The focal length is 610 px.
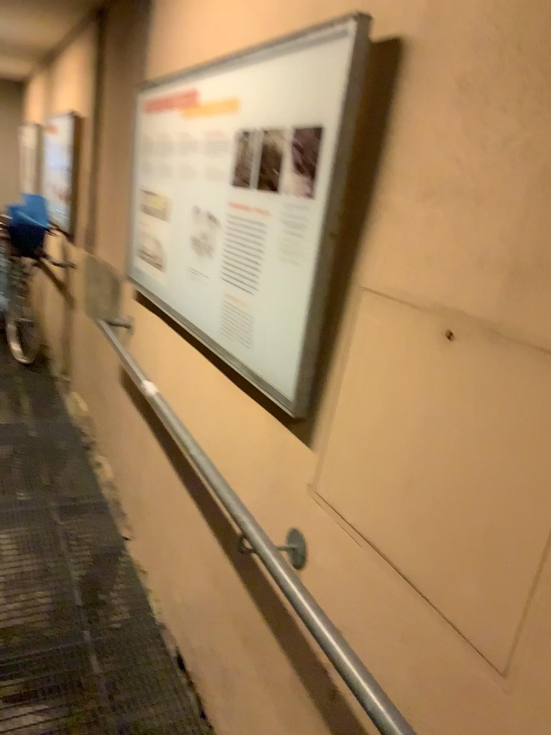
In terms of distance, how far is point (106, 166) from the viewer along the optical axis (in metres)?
3.90

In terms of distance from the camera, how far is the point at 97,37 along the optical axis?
3.98 meters

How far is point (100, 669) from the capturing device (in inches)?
80.7

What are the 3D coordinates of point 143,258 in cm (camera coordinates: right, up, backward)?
(-54, 42, -250)

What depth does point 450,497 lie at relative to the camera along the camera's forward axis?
1.06 m

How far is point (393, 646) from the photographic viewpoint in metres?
1.20

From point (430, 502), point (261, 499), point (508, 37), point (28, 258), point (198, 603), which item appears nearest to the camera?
point (508, 37)

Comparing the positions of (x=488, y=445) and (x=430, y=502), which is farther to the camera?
(x=430, y=502)

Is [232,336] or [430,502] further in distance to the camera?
[232,336]

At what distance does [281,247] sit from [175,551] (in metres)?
1.25

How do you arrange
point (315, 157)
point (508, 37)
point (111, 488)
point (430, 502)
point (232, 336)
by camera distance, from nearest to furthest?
point (508, 37)
point (430, 502)
point (315, 157)
point (232, 336)
point (111, 488)

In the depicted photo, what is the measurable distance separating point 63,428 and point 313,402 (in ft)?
8.93

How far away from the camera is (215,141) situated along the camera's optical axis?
6.78ft

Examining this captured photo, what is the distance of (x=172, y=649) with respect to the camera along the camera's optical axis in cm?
214

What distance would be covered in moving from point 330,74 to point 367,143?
0.30m

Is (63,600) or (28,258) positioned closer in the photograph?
(63,600)

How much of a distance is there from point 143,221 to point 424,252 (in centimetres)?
163

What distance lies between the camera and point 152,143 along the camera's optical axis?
97.6 inches

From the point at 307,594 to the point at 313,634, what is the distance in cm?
15

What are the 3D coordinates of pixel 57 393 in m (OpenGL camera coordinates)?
(-1.58, -0.25, -4.41)

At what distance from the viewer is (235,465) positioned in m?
1.77

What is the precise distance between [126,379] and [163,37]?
4.79 ft

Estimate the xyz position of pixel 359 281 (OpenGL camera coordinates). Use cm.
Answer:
(18, 17, -130)
